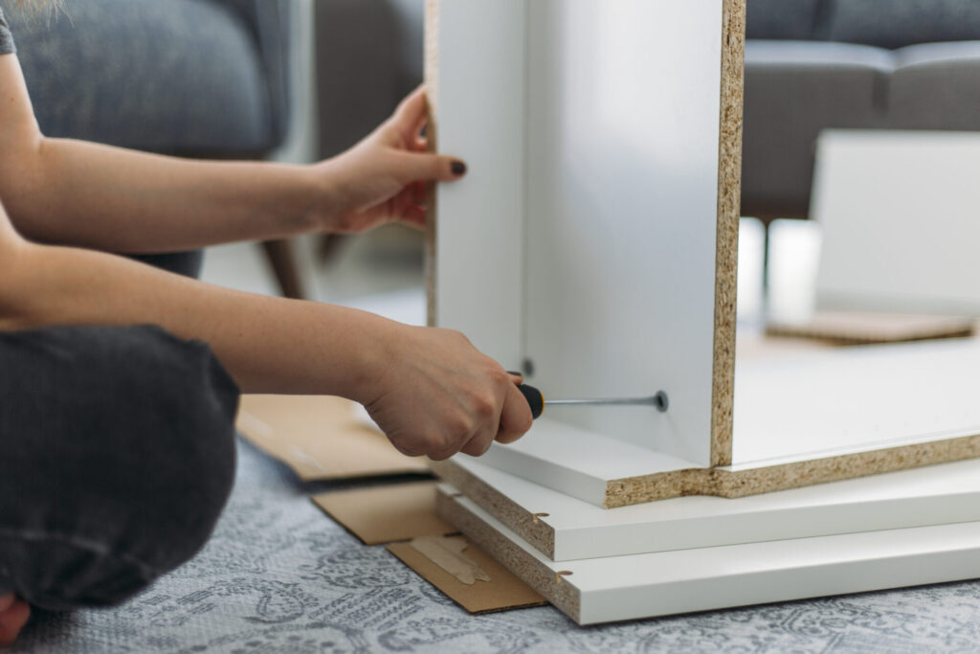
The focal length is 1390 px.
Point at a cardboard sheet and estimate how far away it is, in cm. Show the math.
Pixel: (321, 439)
Edge pixels: (240, 411), (426, 472)
Apparent size = √((426 − 240)² + (472 − 411)²) = 196 px
Real size ≈ 18.9 cm
Depth = focal length × real size ÷ apparent size = 1390 × 18.9 ÷ 196 = 134.0 cm
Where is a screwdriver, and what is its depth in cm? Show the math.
Pixel: (621, 401)
Edge pixels: (518, 390), (666, 401)
Apparent size = √((666 − 518)² + (401 − 390)²) = 148 px
Real size ≈ 10.9 cm
Depth = focal length × real size ÷ apparent size = 1390 × 10.9 ÷ 148 = 102.4 cm
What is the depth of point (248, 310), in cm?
88.8
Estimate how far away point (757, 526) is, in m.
1.02
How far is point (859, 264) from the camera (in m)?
1.72
